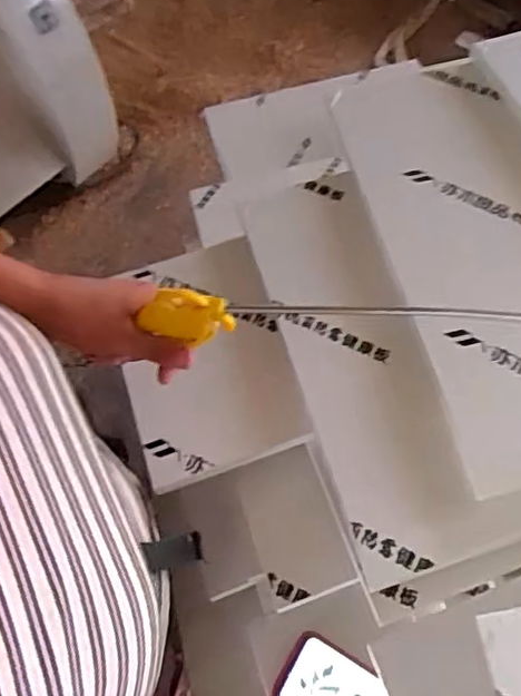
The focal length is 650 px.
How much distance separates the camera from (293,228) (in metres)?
0.744

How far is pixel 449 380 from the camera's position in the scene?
614 mm

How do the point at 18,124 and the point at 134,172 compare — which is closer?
the point at 18,124

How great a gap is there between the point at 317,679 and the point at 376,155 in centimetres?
58.7

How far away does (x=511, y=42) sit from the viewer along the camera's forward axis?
77.3cm

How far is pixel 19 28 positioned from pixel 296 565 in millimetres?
1362

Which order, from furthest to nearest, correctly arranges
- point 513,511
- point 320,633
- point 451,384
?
1. point 320,633
2. point 451,384
3. point 513,511

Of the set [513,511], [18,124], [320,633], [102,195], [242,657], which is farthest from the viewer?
[102,195]

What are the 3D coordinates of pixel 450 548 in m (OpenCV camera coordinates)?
(0.161, 0.169, 0.548)

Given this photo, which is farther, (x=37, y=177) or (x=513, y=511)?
(x=37, y=177)

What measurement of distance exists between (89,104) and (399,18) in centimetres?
102.6

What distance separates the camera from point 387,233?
71.1cm

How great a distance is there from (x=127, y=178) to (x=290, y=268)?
51.28 inches

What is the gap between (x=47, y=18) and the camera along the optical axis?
144.0 centimetres

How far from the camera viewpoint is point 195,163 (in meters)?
2.001

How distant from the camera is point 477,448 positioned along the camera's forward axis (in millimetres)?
601

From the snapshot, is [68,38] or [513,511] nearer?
[513,511]

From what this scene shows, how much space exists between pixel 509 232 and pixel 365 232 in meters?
0.153

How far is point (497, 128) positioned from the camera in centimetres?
73.3

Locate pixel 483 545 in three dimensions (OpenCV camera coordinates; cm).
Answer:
(19.0, 16.7, 55.1)

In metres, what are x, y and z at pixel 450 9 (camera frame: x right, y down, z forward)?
(0.653, -1.164, 2.142)

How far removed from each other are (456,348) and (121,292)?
317 millimetres

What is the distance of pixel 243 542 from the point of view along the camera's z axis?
29.88 inches
